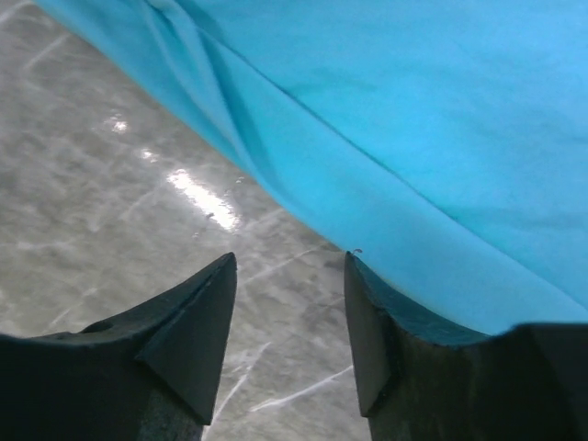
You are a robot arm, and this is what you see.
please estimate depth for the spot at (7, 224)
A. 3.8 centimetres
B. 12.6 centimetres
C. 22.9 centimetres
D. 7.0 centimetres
C.
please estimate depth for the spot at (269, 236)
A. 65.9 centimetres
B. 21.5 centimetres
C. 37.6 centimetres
B.
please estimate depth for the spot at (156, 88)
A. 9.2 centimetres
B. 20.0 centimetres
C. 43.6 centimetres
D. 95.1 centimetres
B.
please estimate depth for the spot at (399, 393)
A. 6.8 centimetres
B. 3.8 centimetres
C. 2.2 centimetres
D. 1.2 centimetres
A.
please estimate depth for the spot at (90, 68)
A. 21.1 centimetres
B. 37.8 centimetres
A.
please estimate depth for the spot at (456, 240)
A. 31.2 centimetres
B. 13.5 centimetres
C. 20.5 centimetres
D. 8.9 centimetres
C.
